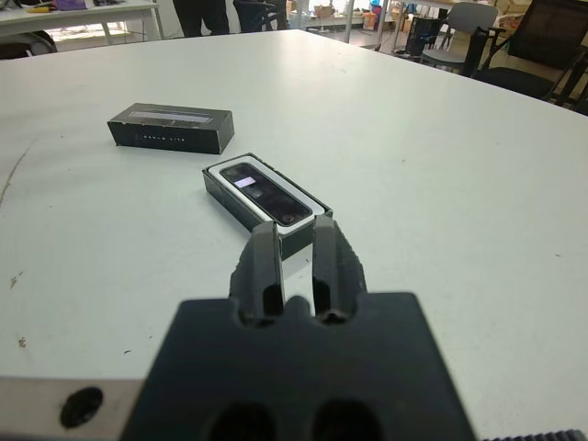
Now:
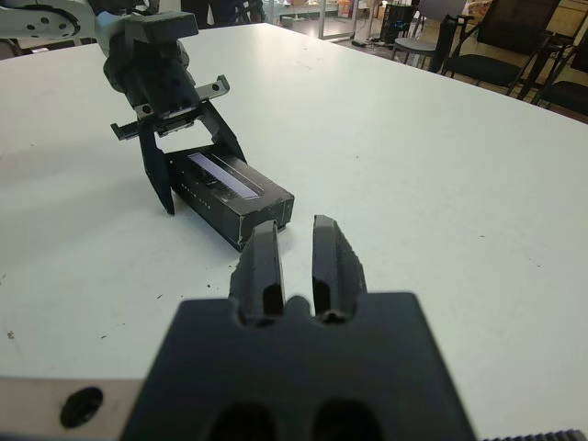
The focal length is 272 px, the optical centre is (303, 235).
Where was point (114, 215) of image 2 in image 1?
[140, 214]
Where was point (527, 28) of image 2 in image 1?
[561, 43]
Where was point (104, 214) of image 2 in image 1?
[130, 213]
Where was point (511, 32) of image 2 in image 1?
[543, 46]
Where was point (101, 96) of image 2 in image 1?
[133, 94]
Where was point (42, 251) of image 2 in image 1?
[62, 249]
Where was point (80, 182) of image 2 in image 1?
[107, 178]
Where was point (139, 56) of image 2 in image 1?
moved
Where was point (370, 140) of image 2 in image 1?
[413, 146]
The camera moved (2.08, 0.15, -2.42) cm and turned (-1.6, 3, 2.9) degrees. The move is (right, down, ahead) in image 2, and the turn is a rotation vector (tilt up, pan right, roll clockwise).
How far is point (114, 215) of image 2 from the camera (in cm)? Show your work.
In image 1: (140, 214)
Lens distortion: small
Corrected for the turn = (140, 214) rotated by (1.6, -3, -2.9) degrees = (119, 214)
Shift in x = 119 - 114 = 5 px, too small to triangulate
Estimated depth ≈ 23.2 cm
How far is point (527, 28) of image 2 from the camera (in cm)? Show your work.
In image 1: (561, 43)
Lens distortion: too large to triangulate
Estimated depth ≈ 172.5 cm
